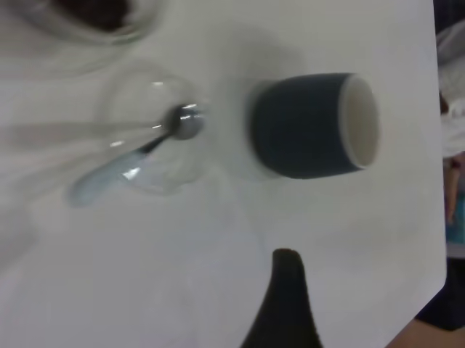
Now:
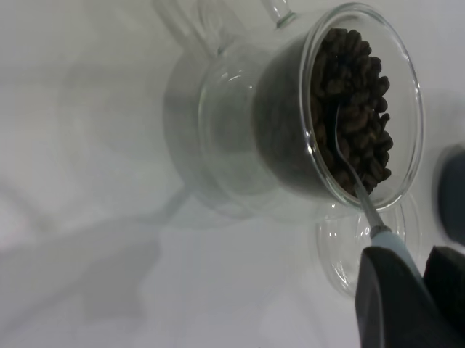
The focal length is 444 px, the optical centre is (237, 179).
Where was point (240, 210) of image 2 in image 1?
[16, 66]
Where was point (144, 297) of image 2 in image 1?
out of view
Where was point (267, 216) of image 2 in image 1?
[52, 82]
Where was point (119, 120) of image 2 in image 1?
out of view
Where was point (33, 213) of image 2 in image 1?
out of view
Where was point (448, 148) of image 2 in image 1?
[276, 81]
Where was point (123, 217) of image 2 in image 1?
out of view
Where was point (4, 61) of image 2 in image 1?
out of view
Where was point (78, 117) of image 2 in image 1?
out of view
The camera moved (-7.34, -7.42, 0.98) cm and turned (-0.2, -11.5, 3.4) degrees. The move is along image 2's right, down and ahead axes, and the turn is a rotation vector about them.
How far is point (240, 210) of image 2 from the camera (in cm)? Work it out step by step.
In image 1: (16, 66)
Lens distortion: small
Without the rotation = (16, 66) rotated by (0.2, 11.5, -3.4) degrees = (112, 83)
Disparity in x = 112 - 240 = -128 px
Pixels from centre = 112 - 237 = -125 px
Depth = (focal length * move right - pixels from centre * move ahead) / disparity = (444 * (-7.34) - (-125) * 0.98) / (-128) = (-3258.96 - (-122.5)) / (-128) = -3136.46 / (-128) = 24.5 cm
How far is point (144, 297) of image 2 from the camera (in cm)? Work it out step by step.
In image 1: out of view, so can't triangulate
Depth by eye ~ 21.1 cm
